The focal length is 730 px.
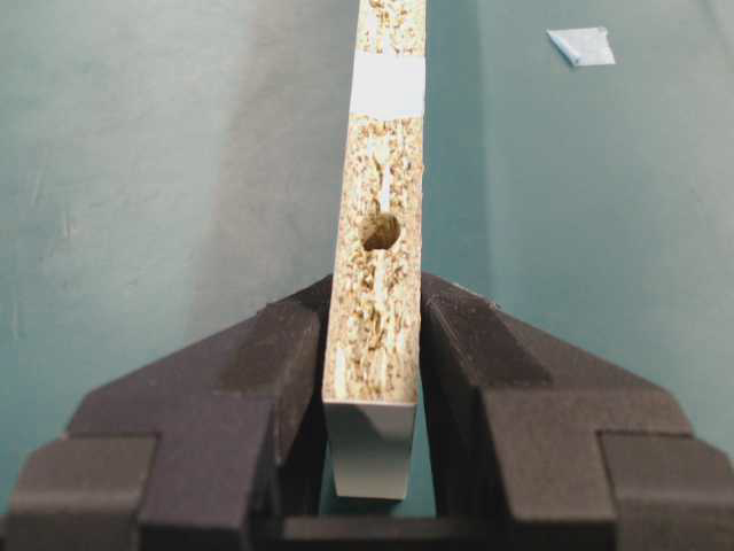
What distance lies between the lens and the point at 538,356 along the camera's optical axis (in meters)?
0.094

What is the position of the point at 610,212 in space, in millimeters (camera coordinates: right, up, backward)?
(68, 15, -194)

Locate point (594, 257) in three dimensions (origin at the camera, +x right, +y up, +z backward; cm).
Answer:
(6.1, 0.3, -18.6)

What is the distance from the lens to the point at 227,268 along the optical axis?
0.187 meters

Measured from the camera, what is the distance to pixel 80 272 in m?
0.187

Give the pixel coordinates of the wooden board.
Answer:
(379,264)

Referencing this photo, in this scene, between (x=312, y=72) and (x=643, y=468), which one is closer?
(x=643, y=468)

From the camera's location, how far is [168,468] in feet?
0.238

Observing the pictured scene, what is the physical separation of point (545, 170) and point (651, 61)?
0.059 m

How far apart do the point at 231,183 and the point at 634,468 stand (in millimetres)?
152

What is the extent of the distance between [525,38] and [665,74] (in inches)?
1.75

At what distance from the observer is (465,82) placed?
0.221 metres

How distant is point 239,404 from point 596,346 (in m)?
0.121

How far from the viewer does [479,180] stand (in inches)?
7.92

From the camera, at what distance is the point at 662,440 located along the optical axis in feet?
0.243

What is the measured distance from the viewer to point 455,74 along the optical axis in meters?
0.223
